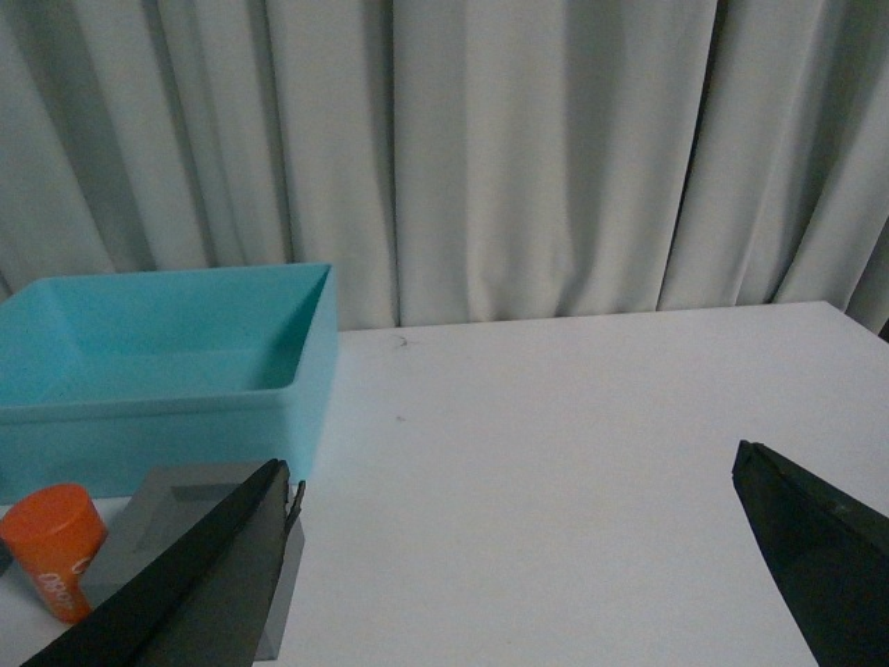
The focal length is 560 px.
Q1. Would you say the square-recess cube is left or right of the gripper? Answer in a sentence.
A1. The answer is left.

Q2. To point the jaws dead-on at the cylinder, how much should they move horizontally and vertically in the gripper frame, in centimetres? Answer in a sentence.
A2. Slide 23.5 centimetres to the left and 19.6 centimetres down.

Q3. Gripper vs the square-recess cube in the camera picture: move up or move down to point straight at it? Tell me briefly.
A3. Down, as the camera sees it.

